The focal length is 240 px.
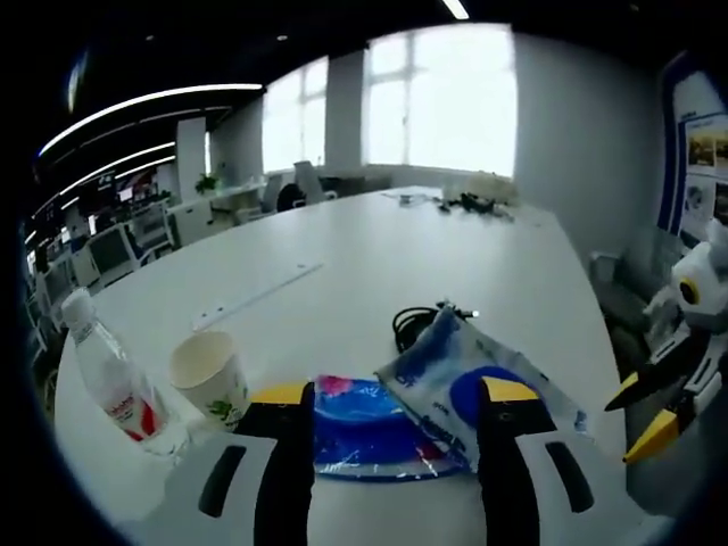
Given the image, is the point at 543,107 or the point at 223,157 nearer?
the point at 543,107

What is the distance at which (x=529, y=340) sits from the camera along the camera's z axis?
0.950ft

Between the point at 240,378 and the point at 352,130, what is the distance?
3086 mm

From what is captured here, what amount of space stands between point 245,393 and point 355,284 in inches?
10.83

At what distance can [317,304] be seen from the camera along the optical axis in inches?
14.42

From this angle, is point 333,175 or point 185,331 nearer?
point 185,331

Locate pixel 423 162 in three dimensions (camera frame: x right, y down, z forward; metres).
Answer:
(0.366, -1.252, 2.316)

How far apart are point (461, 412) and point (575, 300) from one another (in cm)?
38.9

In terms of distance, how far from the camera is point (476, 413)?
0.510ft

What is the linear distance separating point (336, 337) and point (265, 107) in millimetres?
4807

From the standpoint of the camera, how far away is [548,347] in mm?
273

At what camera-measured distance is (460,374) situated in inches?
7.29

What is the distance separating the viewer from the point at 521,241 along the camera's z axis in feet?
2.23

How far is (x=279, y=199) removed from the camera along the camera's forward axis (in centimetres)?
209.7

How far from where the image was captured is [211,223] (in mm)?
2393

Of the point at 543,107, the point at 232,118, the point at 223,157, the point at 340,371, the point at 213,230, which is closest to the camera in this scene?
the point at 340,371

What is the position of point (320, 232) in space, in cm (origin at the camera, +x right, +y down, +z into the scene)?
(-20.6, -14.5, 69.5)

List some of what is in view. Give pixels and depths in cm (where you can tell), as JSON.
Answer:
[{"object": "clear water bottle", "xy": [110, 379]}, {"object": "long white table", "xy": [375, 245], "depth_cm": 59.9}, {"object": "blue packet", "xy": [370, 424], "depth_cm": 17.4}, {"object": "paper cup", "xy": [211, 377], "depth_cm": 13.1}]
